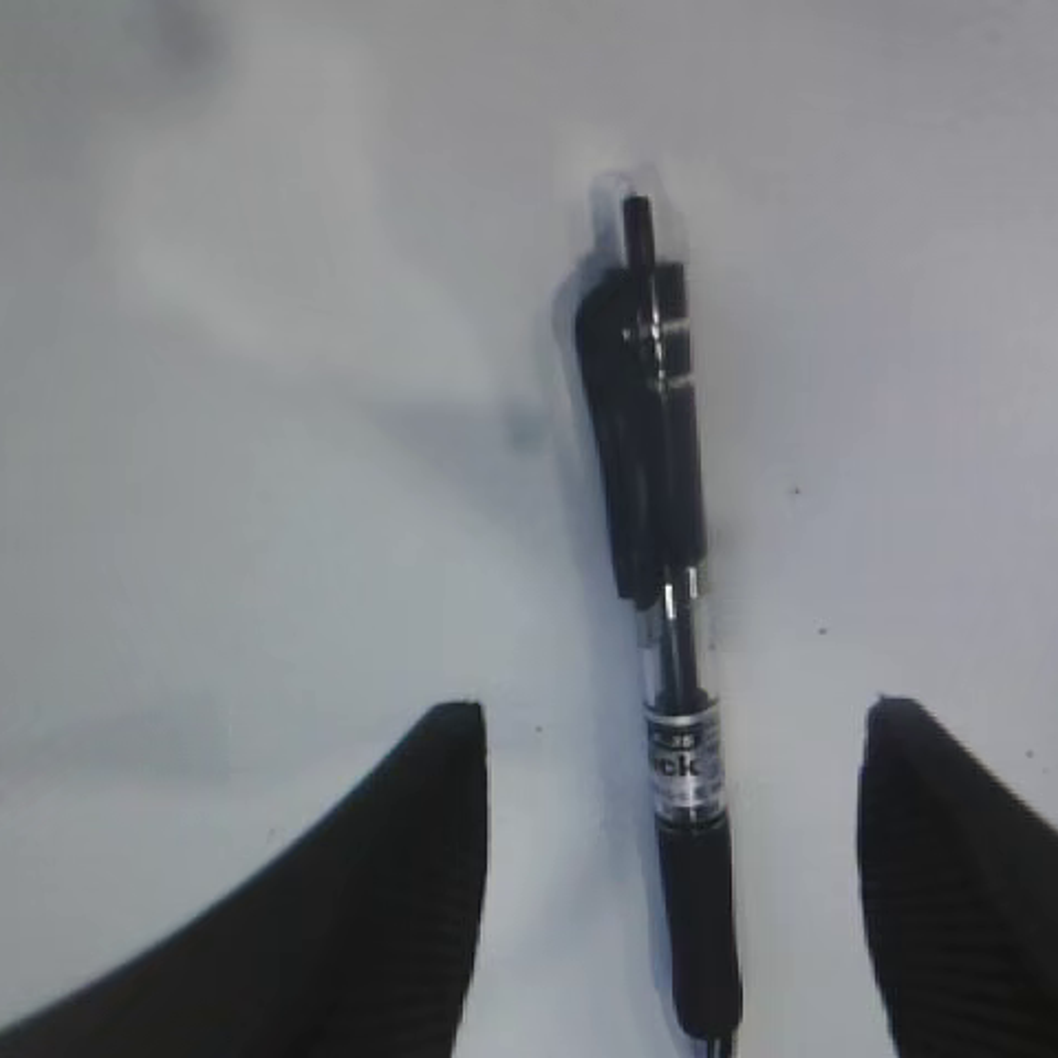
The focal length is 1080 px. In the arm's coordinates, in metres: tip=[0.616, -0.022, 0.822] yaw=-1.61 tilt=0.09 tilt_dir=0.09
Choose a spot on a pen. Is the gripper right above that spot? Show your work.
Pen: pixel (633, 320)
Spot straight below the gripper: (676, 632)
Offset right in the image ≈ -0.006 m
Offset up in the image ≈ 0.046 m
Image right, in the arm's axes = (cos(yaw), sin(yaw)) = (cos(-1.61), sin(-1.61)) = (-0.039, -0.999)
Image up, in the arm's axes = (-sin(yaw), cos(yaw)) = (0.999, -0.039)
Move = offset right * image right + offset up * image up = -0.006 * (-0.039, -0.999) + 0.046 * (0.999, -0.039) = (0.046, 0.004) m
Goal = tip + move = (0.616, -0.022) + (0.046, 0.004) = (0.662, -0.018) m
Length of the move = sqrt(0.046^2 + 0.004^2) = 0.046 m
Lined up (within 0.02 m)? 0.046 >= 0.02, so no
